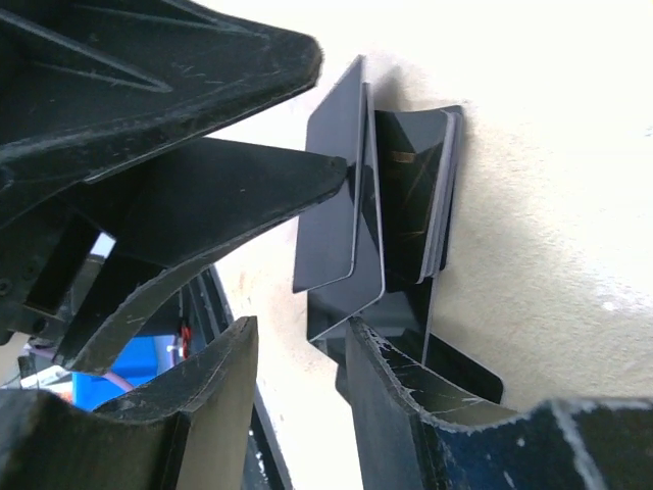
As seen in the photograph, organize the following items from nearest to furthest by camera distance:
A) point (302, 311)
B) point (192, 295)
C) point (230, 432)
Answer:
point (230, 432) < point (302, 311) < point (192, 295)

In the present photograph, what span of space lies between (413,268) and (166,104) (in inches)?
3.46

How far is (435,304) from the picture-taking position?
0.153m

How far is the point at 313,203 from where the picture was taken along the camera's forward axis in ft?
0.519

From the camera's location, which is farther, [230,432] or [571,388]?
[571,388]

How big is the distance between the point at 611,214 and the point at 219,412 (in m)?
0.095

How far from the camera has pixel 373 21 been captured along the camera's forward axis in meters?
0.186

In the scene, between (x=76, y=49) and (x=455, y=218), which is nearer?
(x=76, y=49)

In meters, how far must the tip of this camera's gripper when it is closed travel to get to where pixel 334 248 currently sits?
0.041

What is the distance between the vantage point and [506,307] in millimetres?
128

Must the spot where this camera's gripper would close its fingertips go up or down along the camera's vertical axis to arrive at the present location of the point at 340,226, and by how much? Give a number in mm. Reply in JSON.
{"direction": "up", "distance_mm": 36}

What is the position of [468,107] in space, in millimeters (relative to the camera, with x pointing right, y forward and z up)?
(44, 141, 43)

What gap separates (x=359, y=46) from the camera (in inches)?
7.68

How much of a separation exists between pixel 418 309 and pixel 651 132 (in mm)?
85

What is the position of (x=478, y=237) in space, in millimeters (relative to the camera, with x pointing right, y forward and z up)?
(46, 137, 2)

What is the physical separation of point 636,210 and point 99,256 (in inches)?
7.05

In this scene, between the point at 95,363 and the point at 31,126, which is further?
the point at 95,363

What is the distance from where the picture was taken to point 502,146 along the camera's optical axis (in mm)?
130

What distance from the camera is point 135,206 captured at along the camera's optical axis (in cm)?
16.8

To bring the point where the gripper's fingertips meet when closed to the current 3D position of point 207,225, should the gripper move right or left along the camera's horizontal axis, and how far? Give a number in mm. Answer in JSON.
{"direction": "left", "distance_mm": 34}

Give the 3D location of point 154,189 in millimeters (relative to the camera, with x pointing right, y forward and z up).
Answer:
(-67, 169, 22)

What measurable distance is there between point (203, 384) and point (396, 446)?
0.039 meters

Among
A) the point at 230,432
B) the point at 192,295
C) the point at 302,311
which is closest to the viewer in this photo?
the point at 230,432

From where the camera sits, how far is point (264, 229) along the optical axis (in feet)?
0.521

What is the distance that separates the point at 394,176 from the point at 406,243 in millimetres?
24

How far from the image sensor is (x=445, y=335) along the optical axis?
0.149m

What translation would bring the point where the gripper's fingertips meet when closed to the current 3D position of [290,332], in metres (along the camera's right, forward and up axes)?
(-0.012, 0.111, -0.023)
